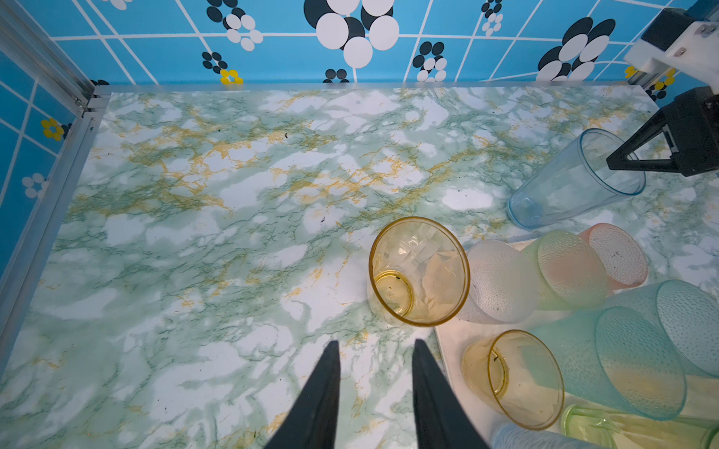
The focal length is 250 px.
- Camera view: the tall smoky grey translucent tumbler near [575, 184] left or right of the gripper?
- Right.
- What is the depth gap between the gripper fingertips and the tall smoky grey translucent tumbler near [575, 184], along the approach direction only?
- Approx. 7.8 in.
